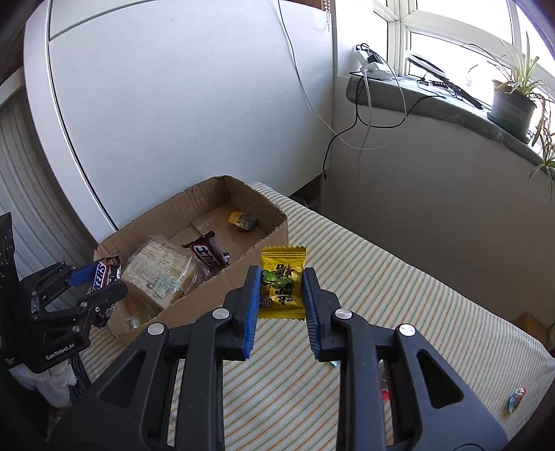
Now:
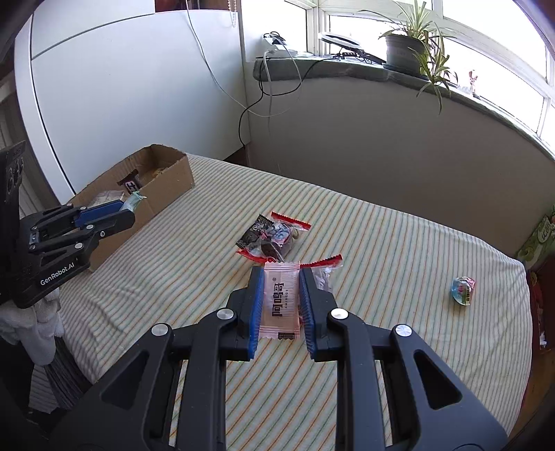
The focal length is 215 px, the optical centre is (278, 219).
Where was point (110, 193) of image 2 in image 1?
[168, 250]
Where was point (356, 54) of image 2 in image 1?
[447, 87]
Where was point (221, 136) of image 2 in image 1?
[302, 162]
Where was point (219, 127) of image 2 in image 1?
[301, 152]
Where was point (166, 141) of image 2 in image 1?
[241, 166]
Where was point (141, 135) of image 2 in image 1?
[209, 156]
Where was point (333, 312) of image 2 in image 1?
on the gripper
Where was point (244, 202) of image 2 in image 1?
[358, 296]
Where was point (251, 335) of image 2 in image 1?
on the gripper
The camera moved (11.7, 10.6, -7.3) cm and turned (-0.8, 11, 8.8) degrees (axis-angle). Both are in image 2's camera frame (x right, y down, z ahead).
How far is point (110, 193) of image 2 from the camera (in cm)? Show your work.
In image 1: (168, 250)
Lens distortion: too large to triangulate
Depth: about 28.7 cm
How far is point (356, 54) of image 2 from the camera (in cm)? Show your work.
In image 1: (447, 87)
Lens distortion: too large to triangulate
Depth: about 68.8 cm
